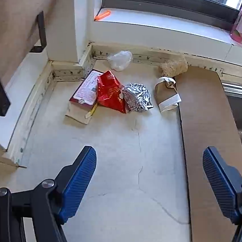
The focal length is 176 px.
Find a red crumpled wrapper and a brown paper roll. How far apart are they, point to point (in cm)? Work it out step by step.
Red crumpled wrapper: at (110, 95), depth ≈ 36.3 cm
Brown paper roll: at (166, 93), depth ≈ 42.7 cm
Difference in the image plane ≈ 12.6 cm
Depth difference = 42.7 - 36.3 = 6.4 cm
Total distance = √(difference in the image plane² + depth difference²) = √(12.6² + 6.4²) = 14.1 cm
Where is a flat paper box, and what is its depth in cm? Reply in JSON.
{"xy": [83, 99], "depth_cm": 36.7}
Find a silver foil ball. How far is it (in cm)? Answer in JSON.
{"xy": [138, 97], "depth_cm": 37.9}
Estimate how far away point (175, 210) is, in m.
0.279
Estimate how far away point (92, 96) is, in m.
0.380
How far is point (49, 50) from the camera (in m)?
0.386
